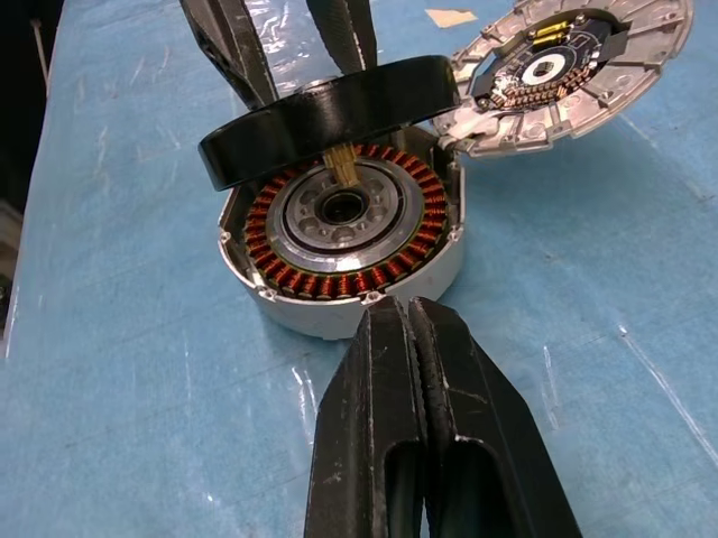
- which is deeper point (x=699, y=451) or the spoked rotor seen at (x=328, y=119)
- Point (x=699, y=451)
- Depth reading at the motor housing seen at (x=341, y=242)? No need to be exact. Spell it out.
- Sixteen centimetres
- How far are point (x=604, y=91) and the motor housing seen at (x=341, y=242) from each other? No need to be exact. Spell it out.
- Ten centimetres
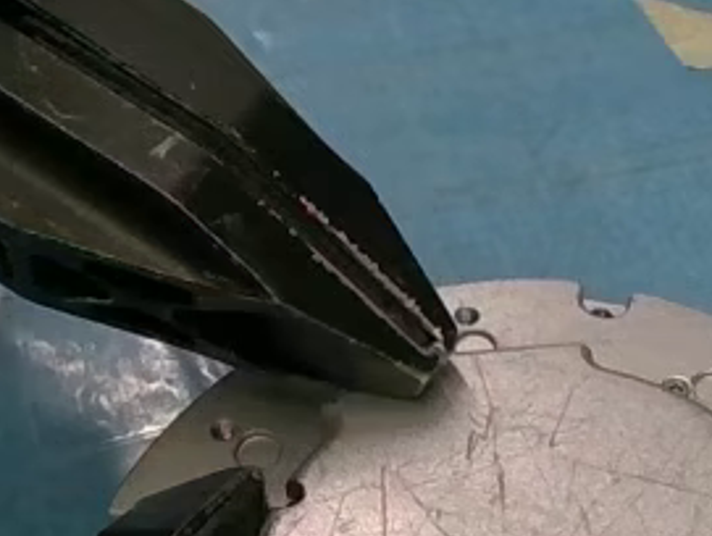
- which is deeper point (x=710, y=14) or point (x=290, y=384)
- Point (x=710, y=14)
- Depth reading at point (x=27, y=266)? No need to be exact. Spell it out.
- Ten centimetres
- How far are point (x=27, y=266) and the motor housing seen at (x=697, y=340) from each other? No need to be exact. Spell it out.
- Seven centimetres
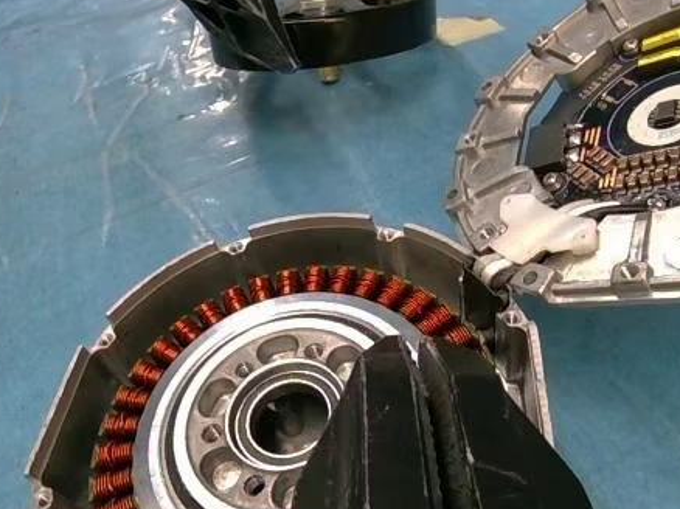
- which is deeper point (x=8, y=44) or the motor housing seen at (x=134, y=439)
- Point (x=8, y=44)
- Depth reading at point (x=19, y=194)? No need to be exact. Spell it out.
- Twenty-four centimetres
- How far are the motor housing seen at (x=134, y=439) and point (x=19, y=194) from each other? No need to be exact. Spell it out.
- Fifteen centimetres
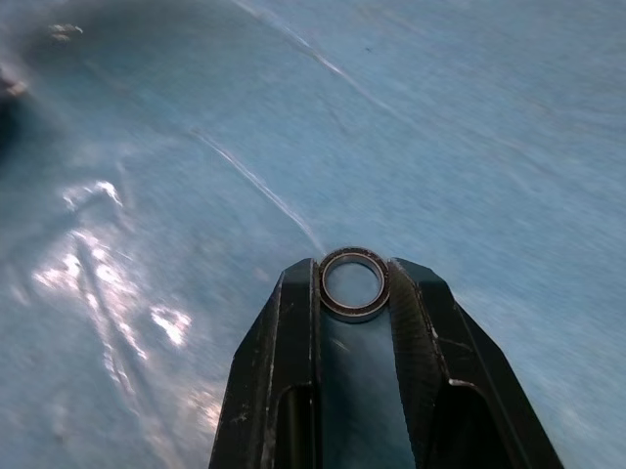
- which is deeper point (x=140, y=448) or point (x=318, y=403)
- Point (x=140, y=448)
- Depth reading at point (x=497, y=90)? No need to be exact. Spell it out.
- Fifteen centimetres
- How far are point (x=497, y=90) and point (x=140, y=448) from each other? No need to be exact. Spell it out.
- Seventeen centimetres
